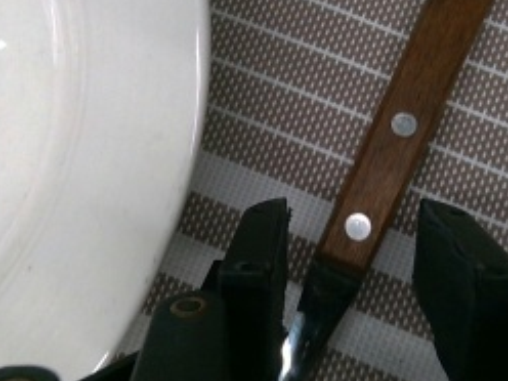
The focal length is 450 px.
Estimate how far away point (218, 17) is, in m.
0.128
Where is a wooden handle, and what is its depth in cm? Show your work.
Pixel: (457, 3)
Edges: (386, 95), (440, 119)
Span in the image = √((440 - 386)² + (119 - 95)²) = 59 px
Actual span ≈ 1.3 cm
Distance = focal length × actual span / span in the image = 450 × 1.3 / 59 = 9.9 cm
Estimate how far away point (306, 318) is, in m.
0.094
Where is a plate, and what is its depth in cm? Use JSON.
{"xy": [41, 50], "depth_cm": 11.6}
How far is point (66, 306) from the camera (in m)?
0.089
